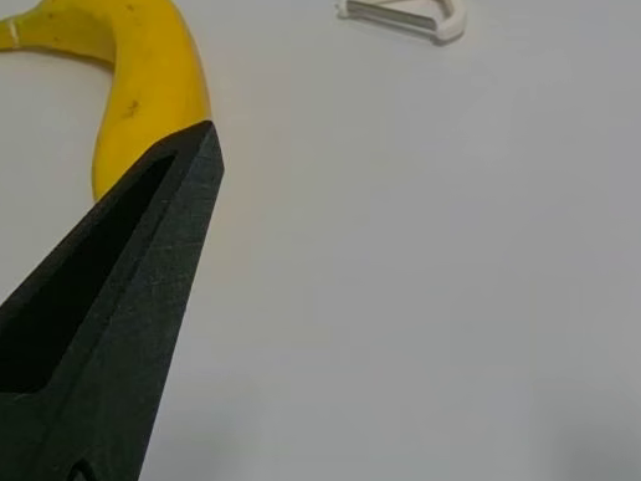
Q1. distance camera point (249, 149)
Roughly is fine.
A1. 0.33m

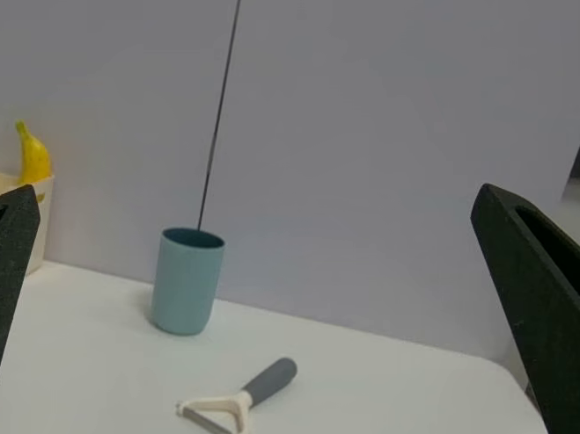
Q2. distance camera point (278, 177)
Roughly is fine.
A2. 0.69m

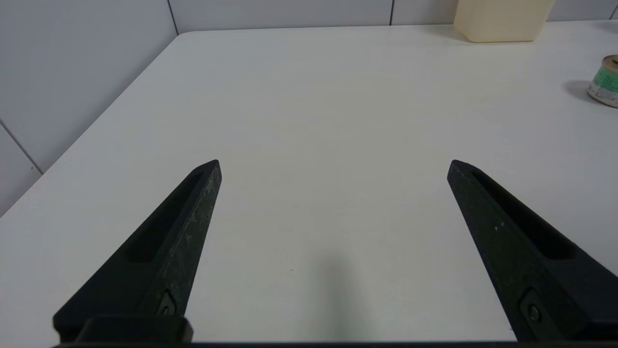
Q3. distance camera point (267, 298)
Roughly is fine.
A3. 0.19m

